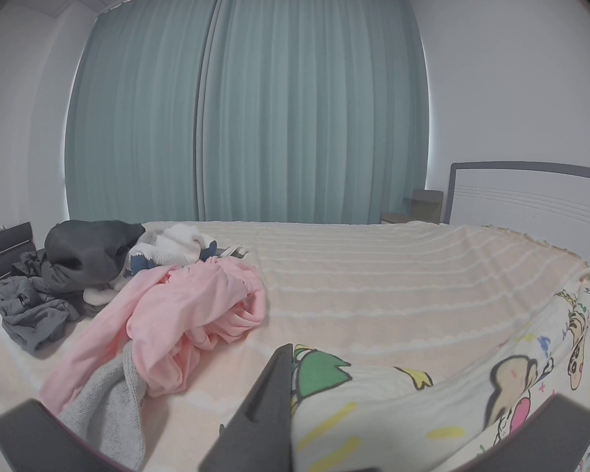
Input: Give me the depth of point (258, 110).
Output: 114.3 cm
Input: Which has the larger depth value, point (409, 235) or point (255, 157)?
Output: point (255, 157)
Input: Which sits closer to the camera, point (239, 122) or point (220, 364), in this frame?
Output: point (220, 364)
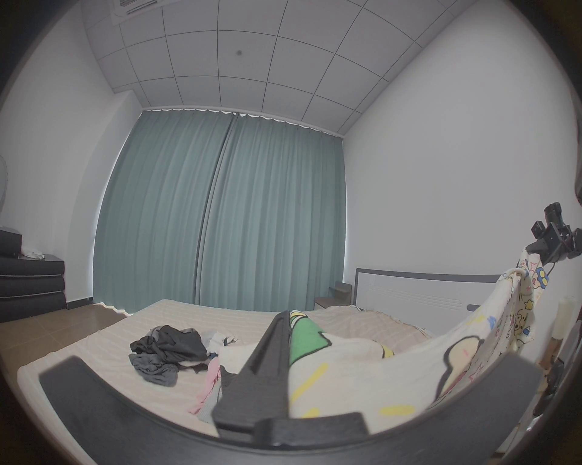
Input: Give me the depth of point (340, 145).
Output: 229.8 cm
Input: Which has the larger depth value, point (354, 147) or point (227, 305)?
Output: point (354, 147)
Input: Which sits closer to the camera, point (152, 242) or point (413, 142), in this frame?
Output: point (413, 142)
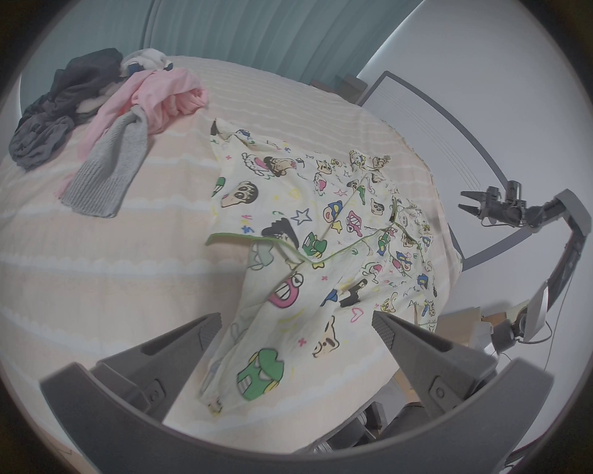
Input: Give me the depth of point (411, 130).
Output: 79.2 cm
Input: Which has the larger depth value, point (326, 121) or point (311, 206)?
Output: point (326, 121)
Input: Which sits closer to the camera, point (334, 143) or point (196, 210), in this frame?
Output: point (196, 210)
